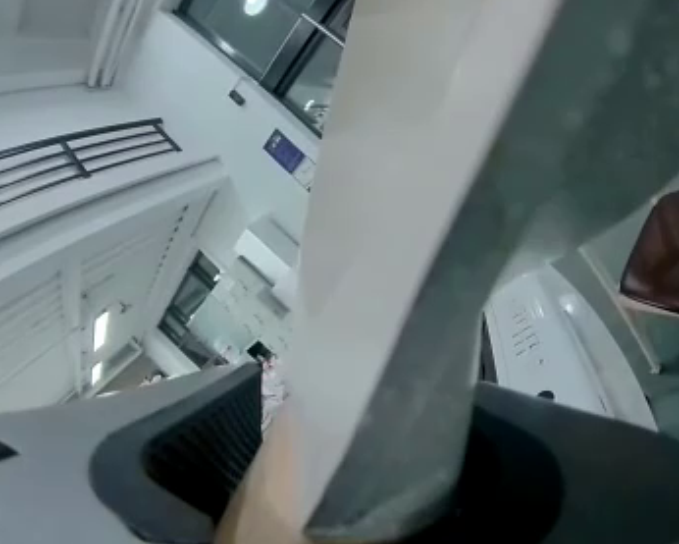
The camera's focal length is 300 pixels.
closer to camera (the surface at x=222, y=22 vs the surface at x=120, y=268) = The surface at x=222, y=22.
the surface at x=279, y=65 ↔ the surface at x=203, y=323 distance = 4.37 m.
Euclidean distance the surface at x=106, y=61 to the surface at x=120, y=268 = 2.72 m.
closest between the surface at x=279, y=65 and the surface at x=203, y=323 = The surface at x=279, y=65.
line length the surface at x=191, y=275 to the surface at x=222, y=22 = 3.91 m.
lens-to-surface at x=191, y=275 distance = 4.83 m.
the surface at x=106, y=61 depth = 2.60 m.
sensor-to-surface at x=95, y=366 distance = 4.32 m.
